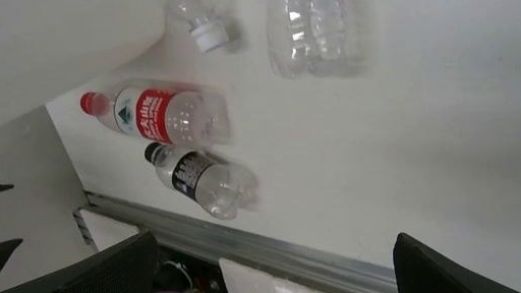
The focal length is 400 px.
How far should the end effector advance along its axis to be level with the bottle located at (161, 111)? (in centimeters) Approx. 26.5 cm.
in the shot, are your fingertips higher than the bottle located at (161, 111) No.
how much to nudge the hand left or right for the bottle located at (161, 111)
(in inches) 5.5 in to the left.
